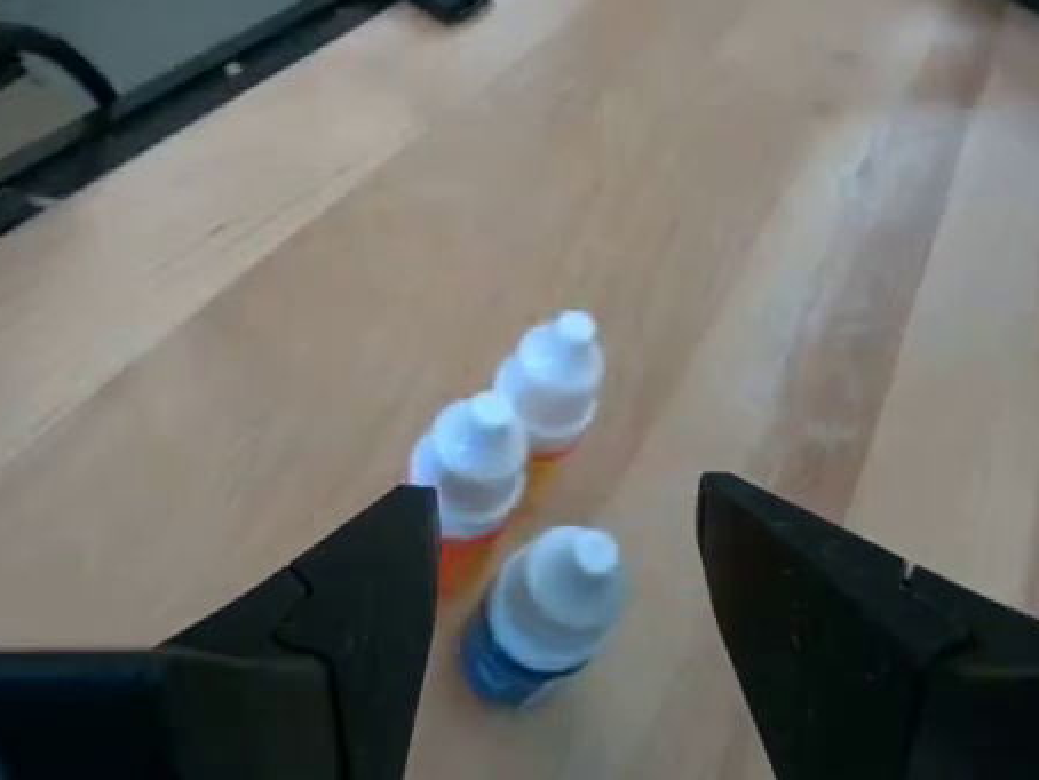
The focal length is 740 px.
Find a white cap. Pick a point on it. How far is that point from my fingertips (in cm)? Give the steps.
Where the fingertips would meet: at (571, 499), depth ≈ 10.9 cm
White cap: at (554, 602), depth ≈ 9.5 cm
Forward = object depth - fingertip depth = 9.5 - 10.9 = -1.4 cm
Right of the fingertips ≈ -0.3 cm
Down from the fingertips ≈ 1.1 cm
Distance = √(forward² + right² + down²) = √((-1.4)² + (-0.3)² + 1.1²) = 1.8 cm
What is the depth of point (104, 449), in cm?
13.5
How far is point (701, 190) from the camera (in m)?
0.218
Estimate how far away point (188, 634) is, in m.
0.061
